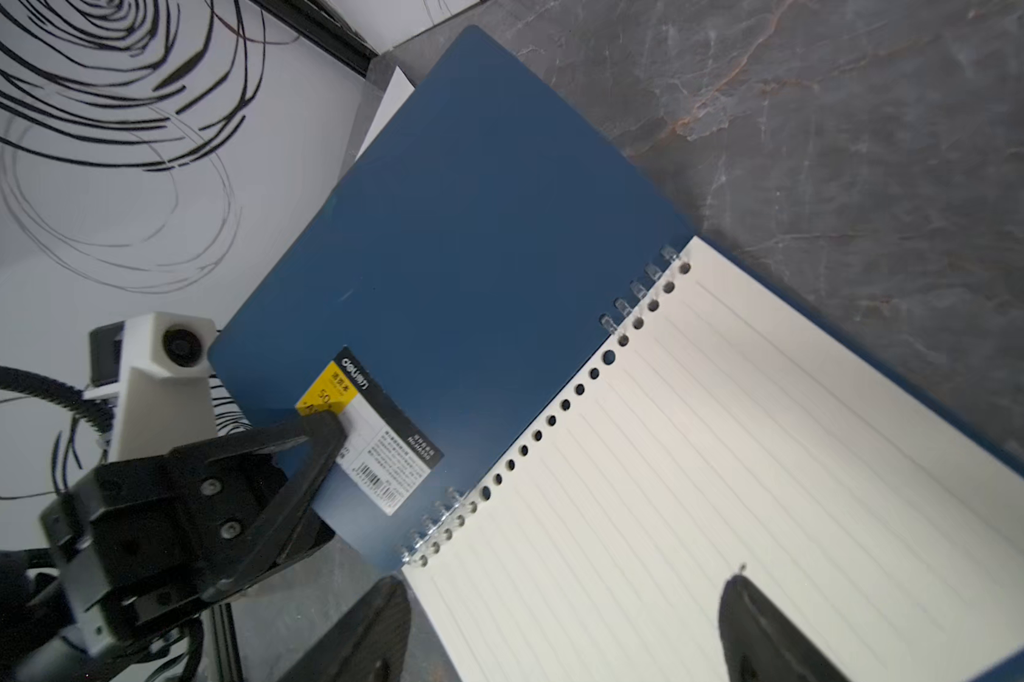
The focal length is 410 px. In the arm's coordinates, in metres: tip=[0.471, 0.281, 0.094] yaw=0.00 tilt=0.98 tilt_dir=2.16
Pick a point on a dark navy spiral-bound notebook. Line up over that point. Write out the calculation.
Dark navy spiral-bound notebook: at (485, 253)
Going straight down, the gripper lands at: (700, 559)
Offset right in the image ≈ -0.067 m
Offset up in the image ≈ 0.120 m
Image right, in the arm's axes = (cos(yaw), sin(yaw)) = (cos(0.00), sin(0.00)) = (1.000, 0.000)
Image up, in the arm's axes = (-sin(yaw), cos(yaw)) = (0.000, 1.000)
Move = offset right × image right + offset up × image up = -0.067 × (1.000, 0.000) + 0.120 × (0.000, 1.000) = (-0.067, 0.120) m
Target = tip + move = (0.471, 0.281) + (-0.067, 0.120) = (0.404, 0.401) m
Distance to move = √((-0.067)² + 0.120²) = 0.137 m
Already lined up (within 0.02 m)? 0.137 ≥ 0.02, so no
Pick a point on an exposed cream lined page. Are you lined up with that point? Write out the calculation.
Exposed cream lined page: at (782, 473)
Going straight down, the gripper lands at: (700, 559)
Offset right in the image ≈ 0.032 m
Offset up in the image ≈ 0.029 m
Image right, in the arm's axes = (cos(yaw), sin(yaw)) = (cos(0.00), sin(0.00)) = (1.000, 0.000)
Image up, in the arm's axes = (-sin(yaw), cos(yaw)) = (0.000, 1.000)
Move = offset right × image right + offset up × image up = 0.032 × (1.000, 0.000) + 0.029 × (0.000, 1.000) = (0.032, 0.029) m
Target = tip + move = (0.471, 0.281) + (0.032, 0.029) = (0.503, 0.310) m
Distance to move = √(0.032² + 0.029²) = 0.043 m
Lined up (within 0.02 m)? 0.043 ≥ 0.02, so no
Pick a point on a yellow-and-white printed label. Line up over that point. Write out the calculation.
Yellow-and-white printed label: at (372, 429)
Going straight down, the gripper lands at: (700, 559)
Offset right in the image ≈ -0.128 m
Offset up in the image ≈ 0.049 m
Image right, in the arm's axes = (cos(yaw), sin(yaw)) = (cos(0.00), sin(0.00)) = (1.000, 0.000)
Image up, in the arm's axes = (-sin(yaw), cos(yaw)) = (0.000, 1.000)
Move = offset right × image right + offset up × image up = -0.128 × (1.000, 0.000) + 0.049 × (0.000, 1.000) = (-0.128, 0.049) m
Target = tip + move = (0.471, 0.281) + (-0.128, 0.049) = (0.343, 0.330) m
Distance to move = √((-0.128)² + 0.049²) = 0.137 m
Already lined up (within 0.02 m)? 0.137 ≥ 0.02, so no
